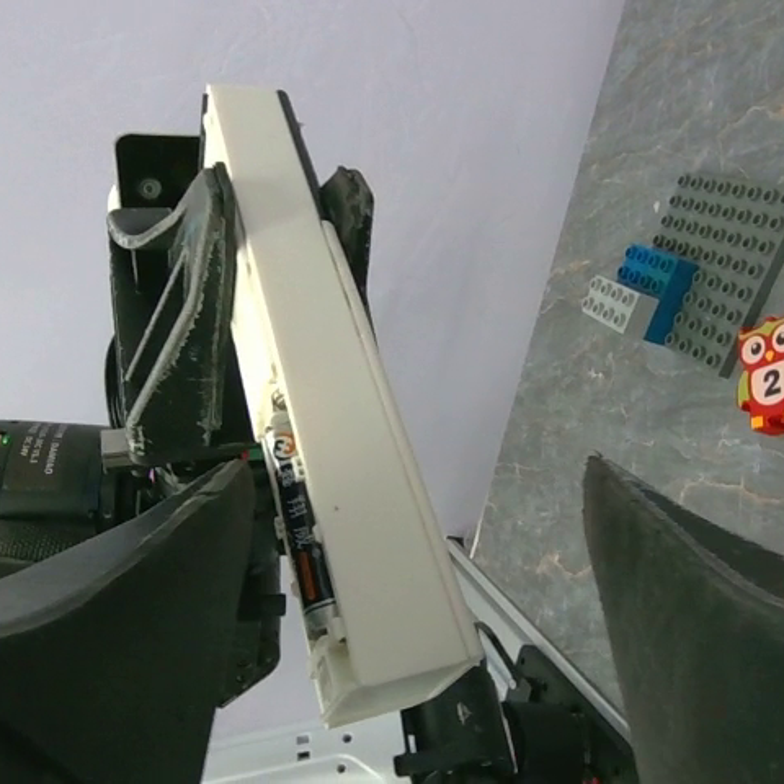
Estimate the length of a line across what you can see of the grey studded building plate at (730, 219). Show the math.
Actual size ≈ 12.4 cm
Edges: (672, 347), (749, 181)
Apparent size = sqrt((749 - 672)^2 + (347 - 181)^2) = 183 px
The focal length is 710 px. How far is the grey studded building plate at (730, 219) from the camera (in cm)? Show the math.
Distance = focal length * actual size / apparent size = 710 * 12.4 / 183 = 48.1 cm
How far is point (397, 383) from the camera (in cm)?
75.4
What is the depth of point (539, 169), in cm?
75.7
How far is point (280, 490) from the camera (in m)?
0.140
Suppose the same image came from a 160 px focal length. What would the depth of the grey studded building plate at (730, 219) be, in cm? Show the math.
Distance = focal length * actual size / apparent size = 160 * 12.4 / 183 = 10.8 cm
